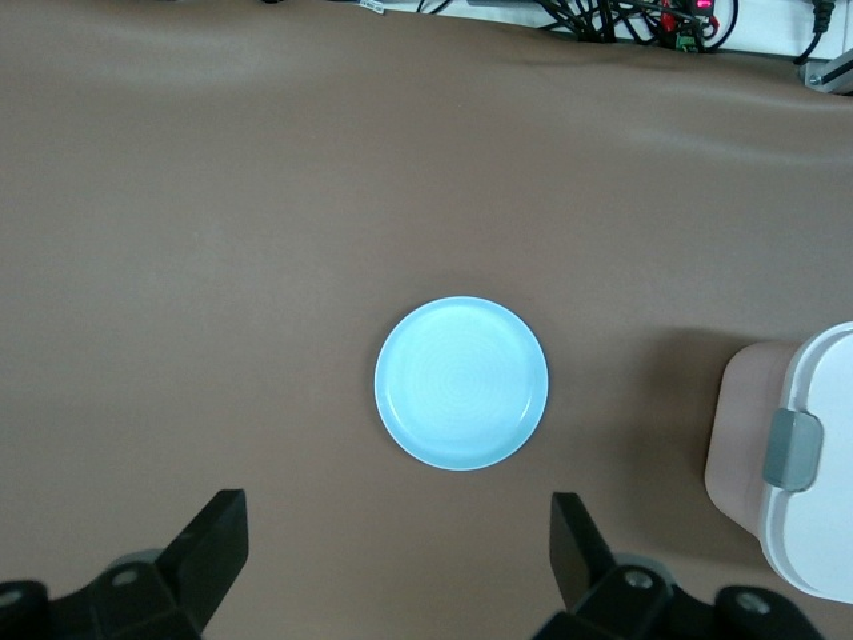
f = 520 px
- The light blue plate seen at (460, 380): how far in front of the fingers, along the direction the hand points? A rough figure will do. Answer in a sentence.
- For the fingertips to be even with the light blue plate, the arm must advance 40 centimeters.
- Should the end effector go left or right so it's aligned with the light blue plate? Answer in a sentence.
- The light blue plate lies to the gripper's right.
